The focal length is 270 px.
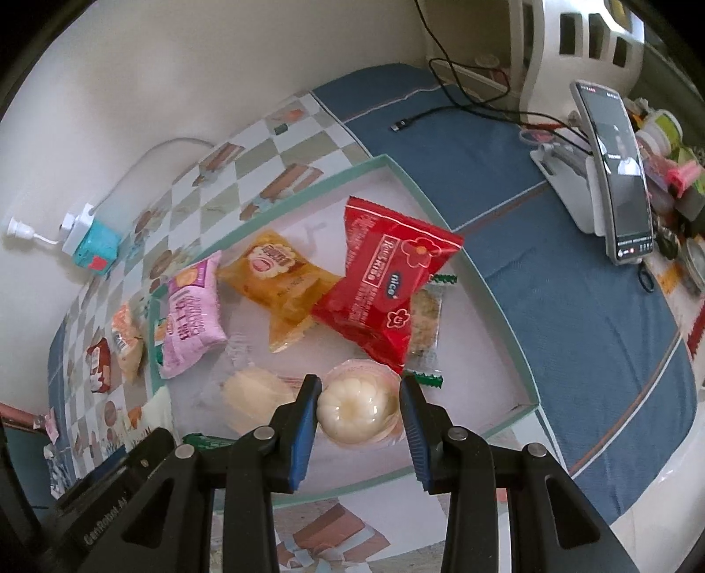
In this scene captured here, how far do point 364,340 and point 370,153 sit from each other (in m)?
0.211

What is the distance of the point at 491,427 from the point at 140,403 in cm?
36.4

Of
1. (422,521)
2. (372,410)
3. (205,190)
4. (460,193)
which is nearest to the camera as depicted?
(372,410)

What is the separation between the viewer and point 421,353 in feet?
0.519

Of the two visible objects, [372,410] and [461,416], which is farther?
[461,416]

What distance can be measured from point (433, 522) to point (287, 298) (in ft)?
0.598

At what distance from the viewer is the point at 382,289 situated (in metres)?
0.133

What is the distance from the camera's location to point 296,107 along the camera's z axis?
1.068 feet

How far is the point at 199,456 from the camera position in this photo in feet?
0.216

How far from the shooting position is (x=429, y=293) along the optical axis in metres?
0.169

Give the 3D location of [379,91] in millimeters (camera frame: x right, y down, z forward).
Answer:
(32, -321, 301)

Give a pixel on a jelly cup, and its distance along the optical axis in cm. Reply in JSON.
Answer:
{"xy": [356, 407], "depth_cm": 11.0}

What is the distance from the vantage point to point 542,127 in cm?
20.4

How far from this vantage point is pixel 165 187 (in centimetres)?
37.1

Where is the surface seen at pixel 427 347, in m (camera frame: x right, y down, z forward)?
(0.042, 0.022, 0.157)

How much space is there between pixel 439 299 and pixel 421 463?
114 mm

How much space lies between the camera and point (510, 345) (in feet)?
0.482

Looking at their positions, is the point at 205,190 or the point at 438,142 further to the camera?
the point at 205,190
